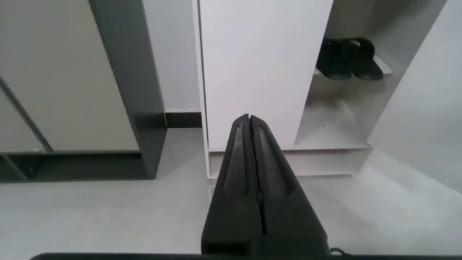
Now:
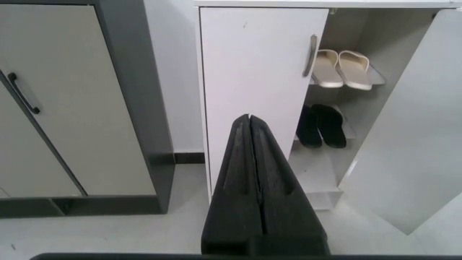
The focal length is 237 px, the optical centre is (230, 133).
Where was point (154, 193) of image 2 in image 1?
[137, 148]
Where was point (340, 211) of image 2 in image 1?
[365, 176]
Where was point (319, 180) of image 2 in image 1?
[341, 135]
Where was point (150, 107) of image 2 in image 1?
[130, 32]
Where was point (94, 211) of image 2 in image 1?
[67, 177]
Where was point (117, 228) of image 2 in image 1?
[93, 196]
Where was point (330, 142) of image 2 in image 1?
[361, 74]
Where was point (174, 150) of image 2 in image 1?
[165, 110]
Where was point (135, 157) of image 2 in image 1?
[108, 91]
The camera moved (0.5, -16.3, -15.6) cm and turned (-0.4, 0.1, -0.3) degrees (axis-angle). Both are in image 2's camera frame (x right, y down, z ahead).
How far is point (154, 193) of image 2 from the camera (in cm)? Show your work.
In image 1: (137, 148)
Lens distortion: small
With the camera's turn undone = (137, 148) rotated by (0.4, -0.1, 0.3) degrees = (136, 146)
Parallax in y = 146 - 193 = -47 px
Pixels from centre = 146 - 133 = 13 px
Depth = (focal length * move down - pixels from centre * move ahead) / parallax = (237 * (-16.3) - 13 * (-15.6)) / (-47) = (-3863.1 - (-202.8)) / (-47) = -3660.3 / (-47) = 77.9 cm
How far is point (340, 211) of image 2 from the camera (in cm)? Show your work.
In image 1: (365, 176)
Lens distortion: small
With the camera's turn undone = (365, 176) rotated by (0.4, -0.1, 0.3) degrees = (364, 175)
Parallax in y = 175 - 211 = -36 px
Pixels from centre = 175 - 133 = 42 px
Depth = (focal length * move down - pixels from centre * move ahead) / parallax = (237 * (-16.3) - 42 * (-15.6)) / (-36) = (-3863.1 - (-655.2)) / (-36) = -3207.9 / (-36) = 89.1 cm
